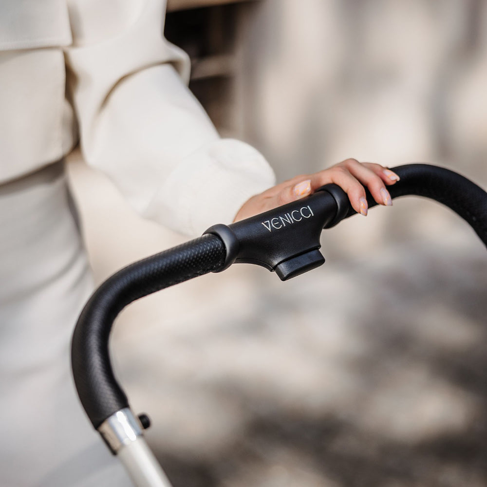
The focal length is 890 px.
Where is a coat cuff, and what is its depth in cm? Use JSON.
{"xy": [210, 186], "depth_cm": 92.0}
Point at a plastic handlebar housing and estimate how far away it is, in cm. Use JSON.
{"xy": [281, 235], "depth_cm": 73.7}
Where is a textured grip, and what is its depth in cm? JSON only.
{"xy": [113, 302], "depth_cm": 67.7}
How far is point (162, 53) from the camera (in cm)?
98.9
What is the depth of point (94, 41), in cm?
96.6
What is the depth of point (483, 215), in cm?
85.2
